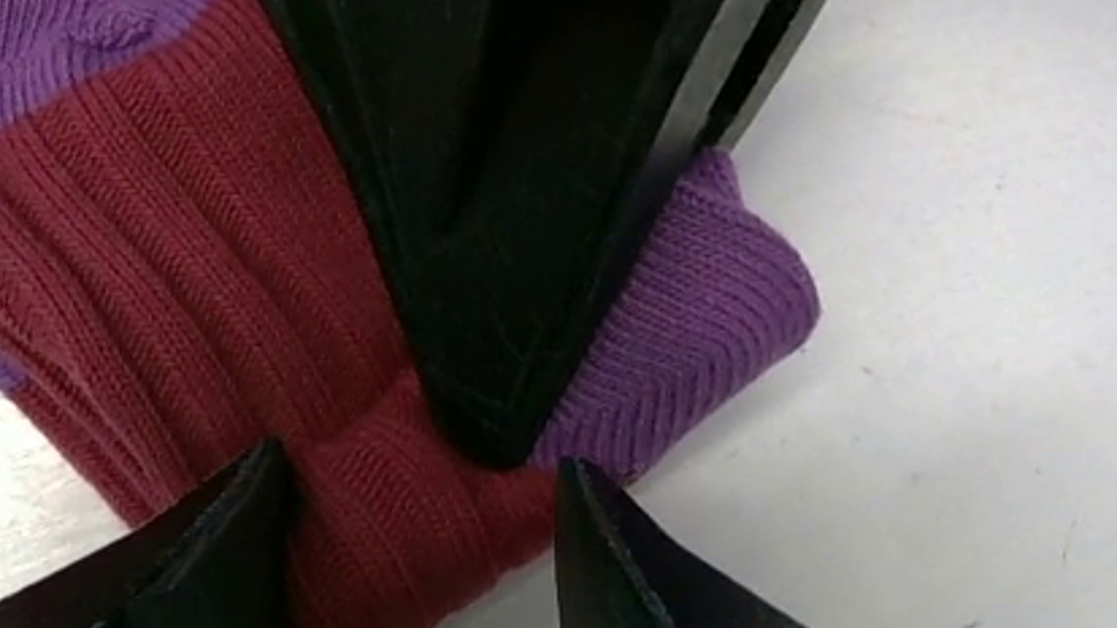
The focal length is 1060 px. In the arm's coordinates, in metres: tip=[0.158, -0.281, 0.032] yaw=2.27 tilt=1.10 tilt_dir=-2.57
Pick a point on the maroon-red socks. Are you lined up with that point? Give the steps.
Maroon-red socks: pixel (117, 212)
Going straight down, the gripper lands at: (419, 476)
Offset right in the picture ≈ -0.044 m
Offset up in the picture ≈ 0.035 m
Picture right, in the arm's axes = (cos(yaw), sin(yaw)) = (cos(2.27), sin(2.27)) = (-0.644, 0.765)
Picture up, in the arm's axes = (-sin(yaw), cos(yaw)) = (-0.765, -0.644)
Move = offset right × picture right + offset up × picture up = -0.044 × (-0.644, 0.765) + 0.035 × (-0.765, -0.644) = (0.002, -0.056) m
New position = tip + move = (0.158, -0.281) + (0.002, -0.056) = (0.160, -0.337) m
Length of the move = √(0.002² + (-0.056)²) = 0.056 m
Lined up (within 0.02 m)? 0.056 ≥ 0.02, so no
